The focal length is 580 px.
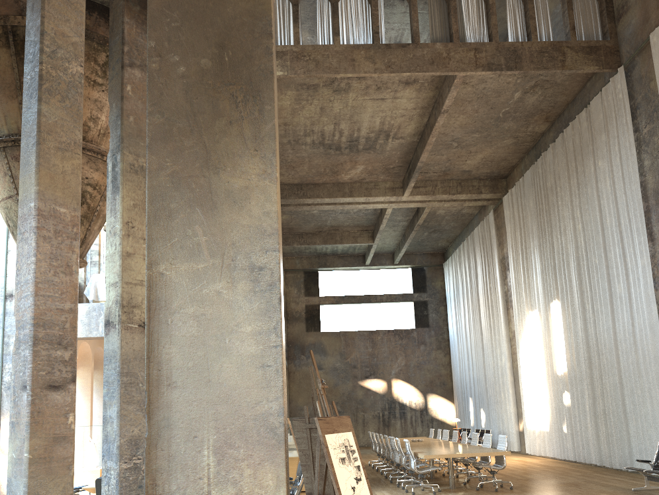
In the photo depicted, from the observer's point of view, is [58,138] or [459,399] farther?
[459,399]

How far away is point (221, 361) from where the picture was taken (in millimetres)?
4559

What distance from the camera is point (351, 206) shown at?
21.0 meters

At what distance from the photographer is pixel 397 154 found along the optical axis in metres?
18.4

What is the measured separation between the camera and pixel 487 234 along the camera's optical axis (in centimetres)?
2203

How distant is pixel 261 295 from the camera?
473 cm

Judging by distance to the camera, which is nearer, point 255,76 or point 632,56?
point 255,76

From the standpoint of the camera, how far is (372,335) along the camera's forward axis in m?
28.3

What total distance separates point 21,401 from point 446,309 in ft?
86.6

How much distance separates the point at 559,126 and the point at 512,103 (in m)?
1.78

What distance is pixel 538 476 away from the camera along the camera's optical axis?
12582mm

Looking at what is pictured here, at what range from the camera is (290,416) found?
88.8 feet

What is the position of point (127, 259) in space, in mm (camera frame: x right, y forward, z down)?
(-2048, 5928, 125)

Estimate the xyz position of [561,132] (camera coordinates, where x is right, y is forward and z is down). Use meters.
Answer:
(6.30, 16.39, -3.09)

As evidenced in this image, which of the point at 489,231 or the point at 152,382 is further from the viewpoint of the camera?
the point at 489,231

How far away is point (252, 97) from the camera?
5216mm

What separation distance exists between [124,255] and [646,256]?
1050 centimetres

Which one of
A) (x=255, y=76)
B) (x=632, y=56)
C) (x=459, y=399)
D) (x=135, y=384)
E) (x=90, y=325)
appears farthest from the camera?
(x=459, y=399)

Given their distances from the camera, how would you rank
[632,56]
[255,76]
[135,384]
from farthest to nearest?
[632,56]
[135,384]
[255,76]

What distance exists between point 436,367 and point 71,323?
1007 inches

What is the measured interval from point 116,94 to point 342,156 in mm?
12212

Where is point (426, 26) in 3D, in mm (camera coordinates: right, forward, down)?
(3076, 19630, -6940)

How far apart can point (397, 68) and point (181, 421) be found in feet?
34.6
